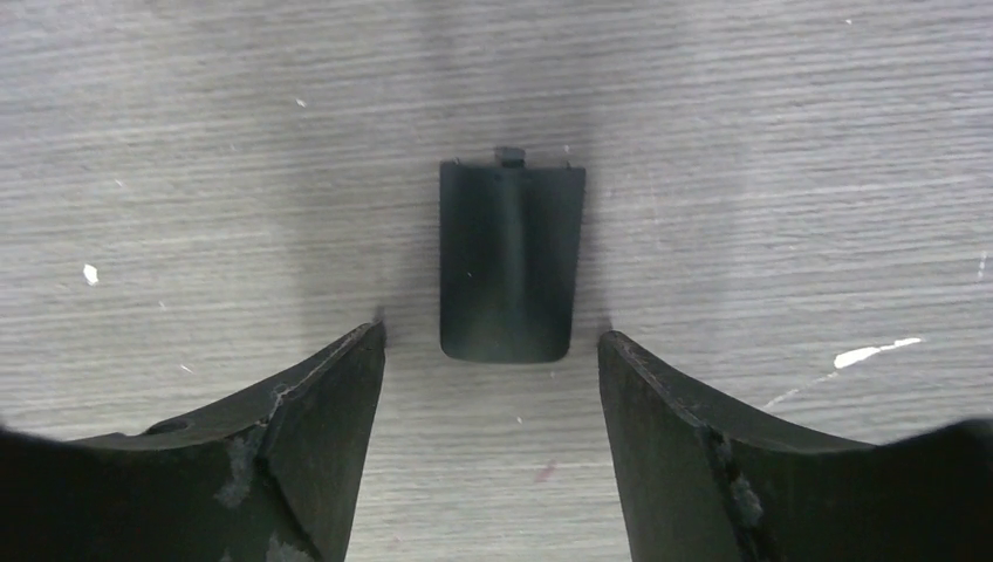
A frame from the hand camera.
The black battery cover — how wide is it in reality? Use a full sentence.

Measured across, the black battery cover comes to 1.5 inches.

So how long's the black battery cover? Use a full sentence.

Measured end to end, the black battery cover is approximately 2.4 inches.

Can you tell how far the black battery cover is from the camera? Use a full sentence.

The black battery cover is at a depth of 5.4 inches.

